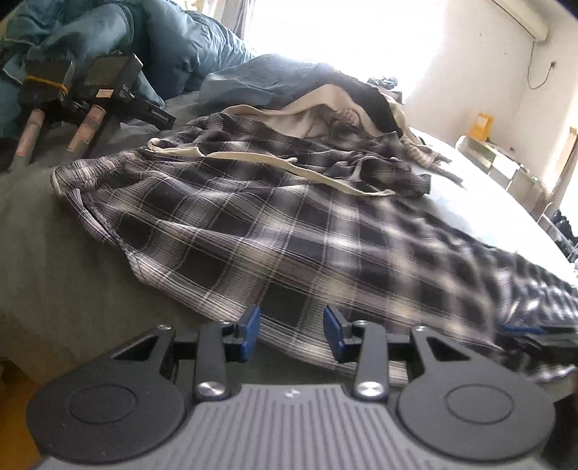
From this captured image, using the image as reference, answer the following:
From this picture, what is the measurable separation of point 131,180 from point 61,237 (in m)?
0.09

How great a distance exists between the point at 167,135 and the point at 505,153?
8.441 ft

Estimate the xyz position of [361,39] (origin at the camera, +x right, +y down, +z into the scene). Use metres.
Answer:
(0.727, -2.150, 2.119)

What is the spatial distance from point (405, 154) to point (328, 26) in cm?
249.1

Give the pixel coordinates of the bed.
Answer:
(54,260)

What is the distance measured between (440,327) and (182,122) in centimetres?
52.5

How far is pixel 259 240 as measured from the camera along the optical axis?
212mm

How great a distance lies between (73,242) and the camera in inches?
6.66

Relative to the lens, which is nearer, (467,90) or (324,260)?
(324,260)

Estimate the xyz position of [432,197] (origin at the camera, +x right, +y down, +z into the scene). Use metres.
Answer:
(0.270, -0.093, 0.461)

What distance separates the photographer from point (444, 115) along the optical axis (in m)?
2.03

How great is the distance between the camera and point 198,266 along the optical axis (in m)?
0.19

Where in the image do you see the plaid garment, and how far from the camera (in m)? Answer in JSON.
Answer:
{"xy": [274, 231], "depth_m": 0.230}

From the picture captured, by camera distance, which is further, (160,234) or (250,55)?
(250,55)

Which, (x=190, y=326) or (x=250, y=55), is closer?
(x=190, y=326)

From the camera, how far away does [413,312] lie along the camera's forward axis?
8.42 inches

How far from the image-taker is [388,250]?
10.31 inches

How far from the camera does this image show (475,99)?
6.046 feet

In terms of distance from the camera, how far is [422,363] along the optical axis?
0.222 ft
